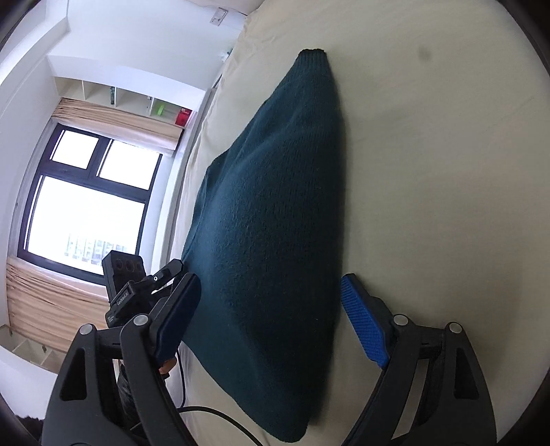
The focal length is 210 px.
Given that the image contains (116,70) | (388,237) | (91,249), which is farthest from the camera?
(91,249)

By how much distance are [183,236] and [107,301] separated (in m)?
1.61

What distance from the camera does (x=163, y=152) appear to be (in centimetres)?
199.7

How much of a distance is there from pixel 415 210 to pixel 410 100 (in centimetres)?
7.0

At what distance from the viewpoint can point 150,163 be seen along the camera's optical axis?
2.02m

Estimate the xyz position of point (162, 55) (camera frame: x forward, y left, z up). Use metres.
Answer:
(1.196, 0.887, 1.362)

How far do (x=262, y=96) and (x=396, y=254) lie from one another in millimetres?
286

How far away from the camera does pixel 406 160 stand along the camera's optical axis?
9.2cm

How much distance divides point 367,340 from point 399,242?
0.05m

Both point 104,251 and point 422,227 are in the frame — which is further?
point 104,251

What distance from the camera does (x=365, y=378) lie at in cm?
7.6

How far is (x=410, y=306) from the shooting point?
0.243ft

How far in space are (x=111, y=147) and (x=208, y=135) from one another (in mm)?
2102

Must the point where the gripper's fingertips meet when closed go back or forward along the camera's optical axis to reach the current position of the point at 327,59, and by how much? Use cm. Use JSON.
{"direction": "forward", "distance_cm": 3.8}

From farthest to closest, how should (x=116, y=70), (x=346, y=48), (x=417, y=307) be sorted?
(x=116, y=70)
(x=346, y=48)
(x=417, y=307)

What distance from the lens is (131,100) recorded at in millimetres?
1633

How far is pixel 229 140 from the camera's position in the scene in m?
0.34

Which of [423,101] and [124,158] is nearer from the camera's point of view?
[423,101]

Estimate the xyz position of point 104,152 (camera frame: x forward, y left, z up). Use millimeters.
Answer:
(1702, 1793, 714)

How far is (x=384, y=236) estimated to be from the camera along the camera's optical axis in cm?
9.6

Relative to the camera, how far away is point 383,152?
0.10 metres

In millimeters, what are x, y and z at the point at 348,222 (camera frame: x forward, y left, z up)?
(117, -47, -3)

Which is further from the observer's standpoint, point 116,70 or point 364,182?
point 116,70

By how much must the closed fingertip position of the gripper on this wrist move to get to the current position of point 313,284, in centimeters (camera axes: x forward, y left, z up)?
(-1.4, -2.5, -0.2)

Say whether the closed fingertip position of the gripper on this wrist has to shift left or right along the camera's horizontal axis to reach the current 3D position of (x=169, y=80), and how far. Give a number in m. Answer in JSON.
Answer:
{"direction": "left", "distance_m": 0.822}

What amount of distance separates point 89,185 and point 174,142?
1.07 metres

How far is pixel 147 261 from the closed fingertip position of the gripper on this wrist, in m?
2.15
